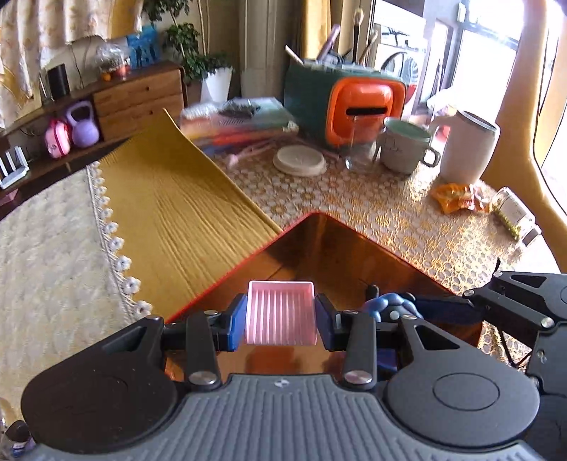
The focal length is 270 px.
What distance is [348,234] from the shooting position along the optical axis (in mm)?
226

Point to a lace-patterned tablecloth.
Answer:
[389, 209]

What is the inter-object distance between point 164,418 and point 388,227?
32.5 centimetres

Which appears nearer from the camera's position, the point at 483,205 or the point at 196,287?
the point at 196,287

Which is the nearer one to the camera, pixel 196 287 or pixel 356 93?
pixel 196 287

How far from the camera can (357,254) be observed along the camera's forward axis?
0.757 feet

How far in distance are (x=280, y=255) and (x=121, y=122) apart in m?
1.43

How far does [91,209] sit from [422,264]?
0.45 meters

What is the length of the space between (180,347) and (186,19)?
172.5 cm

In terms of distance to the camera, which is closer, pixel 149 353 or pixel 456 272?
pixel 149 353

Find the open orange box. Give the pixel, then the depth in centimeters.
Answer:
(354,244), 22.7 centimeters

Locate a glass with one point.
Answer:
(357, 153)

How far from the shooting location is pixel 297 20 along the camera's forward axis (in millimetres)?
1087

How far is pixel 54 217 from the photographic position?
0.30 metres

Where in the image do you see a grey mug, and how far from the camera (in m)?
[403, 145], 0.370 m

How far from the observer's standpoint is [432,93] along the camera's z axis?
200.4cm

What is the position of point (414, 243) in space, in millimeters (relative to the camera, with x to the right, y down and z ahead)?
(167, 9, 302)

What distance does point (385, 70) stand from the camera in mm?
1430

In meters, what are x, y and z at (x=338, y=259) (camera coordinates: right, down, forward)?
(0.055, 0.022, 0.249)

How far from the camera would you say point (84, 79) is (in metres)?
1.09

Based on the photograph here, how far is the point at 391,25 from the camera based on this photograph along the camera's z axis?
1204 mm

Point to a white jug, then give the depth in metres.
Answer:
(467, 148), 0.342 metres

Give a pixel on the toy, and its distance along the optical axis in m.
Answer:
(386, 304), 0.151 m
